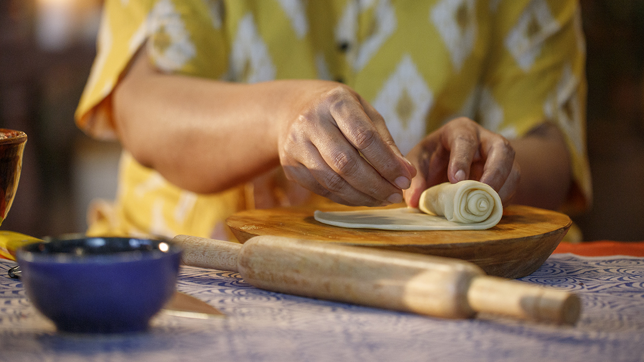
[request] how long the blue ceramic bowl @ (x=100, y=281) in real life
[reply] Looks like 10.3cm.
[request] how far away is the wooden serving plate @ (x=470, y=246) from the rolled dough spiral @ (x=463, y=202)
[reply] Roughly 14.2cm.
[request] Depth-wise, the blue ceramic bowl @ (x=100, y=281) or the rolled dough spiral @ (x=463, y=202): which comes first?
[reply] The nearer one is the blue ceramic bowl.
[request] Width across the wooden rolling pin @ (x=380, y=277), please.
[reply] Just about 4.1cm.
